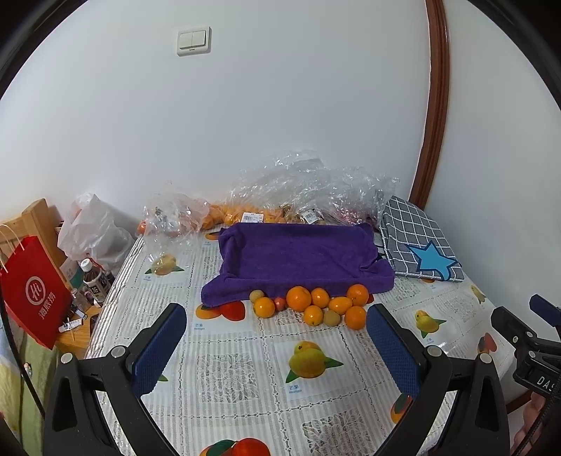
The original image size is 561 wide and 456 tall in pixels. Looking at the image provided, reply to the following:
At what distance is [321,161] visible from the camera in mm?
625

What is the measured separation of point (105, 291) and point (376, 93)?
3.144 feet

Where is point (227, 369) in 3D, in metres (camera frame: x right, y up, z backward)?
(-0.067, -0.172, -0.252)

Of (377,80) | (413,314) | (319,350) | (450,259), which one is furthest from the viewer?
(377,80)

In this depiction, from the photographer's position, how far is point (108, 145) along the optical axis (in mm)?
462

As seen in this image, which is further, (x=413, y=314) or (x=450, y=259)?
(x=450, y=259)

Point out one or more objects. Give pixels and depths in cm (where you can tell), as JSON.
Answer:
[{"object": "red paper bag", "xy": [32, 291]}, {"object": "purple towel-lined tray", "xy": [298, 260], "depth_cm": 46.5}, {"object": "blue star", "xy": [432, 259], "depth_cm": 45.6}, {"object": "small red fruit", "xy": [279, 303], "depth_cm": 34.6}]

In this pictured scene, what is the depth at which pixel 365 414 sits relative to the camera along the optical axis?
196mm

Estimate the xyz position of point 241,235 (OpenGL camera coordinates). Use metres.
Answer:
(-0.085, 0.018, -0.502)

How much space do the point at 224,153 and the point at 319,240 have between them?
0.357 meters

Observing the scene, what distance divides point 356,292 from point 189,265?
1.107 ft

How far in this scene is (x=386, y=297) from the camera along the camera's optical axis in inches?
15.11

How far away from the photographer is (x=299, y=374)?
254 millimetres

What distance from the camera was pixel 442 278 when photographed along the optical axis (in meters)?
0.408

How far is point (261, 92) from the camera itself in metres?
0.484

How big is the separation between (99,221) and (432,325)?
82.0cm

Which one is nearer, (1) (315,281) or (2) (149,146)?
(1) (315,281)

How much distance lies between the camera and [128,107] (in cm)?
41.8
